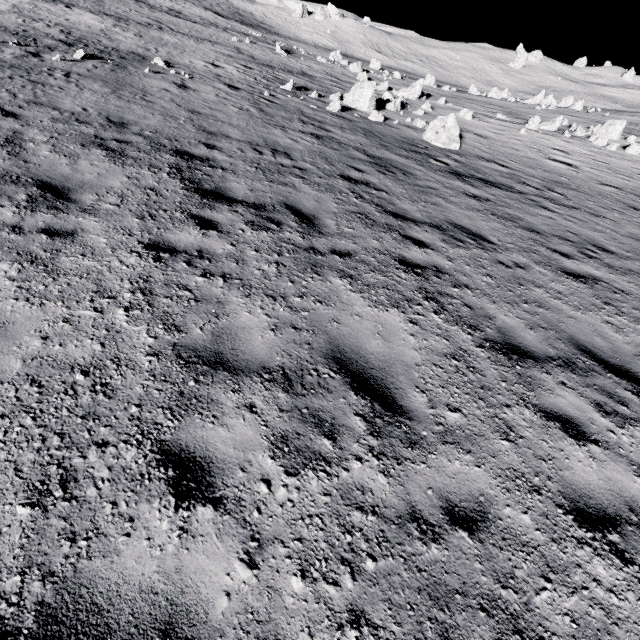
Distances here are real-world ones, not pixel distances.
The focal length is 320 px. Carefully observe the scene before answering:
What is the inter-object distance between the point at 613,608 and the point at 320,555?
7.60 ft

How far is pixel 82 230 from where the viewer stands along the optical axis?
4488 mm

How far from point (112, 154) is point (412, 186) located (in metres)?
7.52

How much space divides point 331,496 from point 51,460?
7.00 ft

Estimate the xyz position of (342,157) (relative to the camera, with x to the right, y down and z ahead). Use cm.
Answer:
(71, -510, 1004)

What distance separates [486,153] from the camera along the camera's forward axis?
15.1 metres

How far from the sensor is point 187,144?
795 centimetres

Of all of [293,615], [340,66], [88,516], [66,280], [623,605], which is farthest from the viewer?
[340,66]

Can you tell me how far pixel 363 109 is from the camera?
17500 mm

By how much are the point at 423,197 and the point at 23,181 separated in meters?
8.53

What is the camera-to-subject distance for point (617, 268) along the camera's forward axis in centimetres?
786

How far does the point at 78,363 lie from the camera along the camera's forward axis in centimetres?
299

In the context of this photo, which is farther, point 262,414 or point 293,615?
point 262,414

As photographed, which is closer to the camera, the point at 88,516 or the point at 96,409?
the point at 88,516

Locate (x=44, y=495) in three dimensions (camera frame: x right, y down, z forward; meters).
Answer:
(-1.90, 1.21, 2.21)

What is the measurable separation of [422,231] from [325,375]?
4.91 meters

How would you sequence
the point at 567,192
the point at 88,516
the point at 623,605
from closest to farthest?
1. the point at 88,516
2. the point at 623,605
3. the point at 567,192

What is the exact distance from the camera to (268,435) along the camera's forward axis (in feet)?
9.43

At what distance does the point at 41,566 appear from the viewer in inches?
76.8

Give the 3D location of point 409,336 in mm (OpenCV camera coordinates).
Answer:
(1208, 223, 4320)

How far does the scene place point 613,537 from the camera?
2873 millimetres

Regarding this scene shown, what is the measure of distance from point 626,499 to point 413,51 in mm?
95902

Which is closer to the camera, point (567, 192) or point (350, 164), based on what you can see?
point (350, 164)
